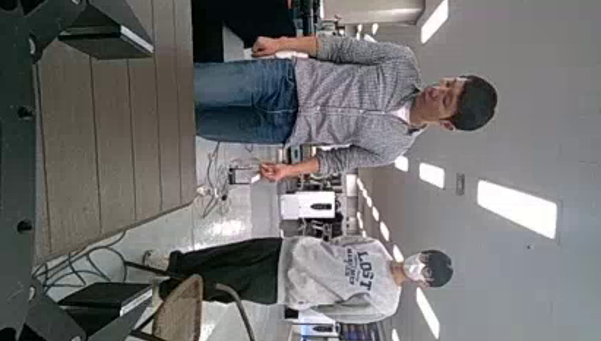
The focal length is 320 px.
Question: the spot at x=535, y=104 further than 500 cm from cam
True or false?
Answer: false

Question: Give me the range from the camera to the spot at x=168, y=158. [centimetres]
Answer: 66.6 cm

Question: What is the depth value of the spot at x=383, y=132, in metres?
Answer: 1.267 m

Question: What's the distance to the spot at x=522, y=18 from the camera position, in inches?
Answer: 106.8 in

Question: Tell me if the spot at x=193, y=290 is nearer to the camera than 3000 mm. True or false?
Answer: true

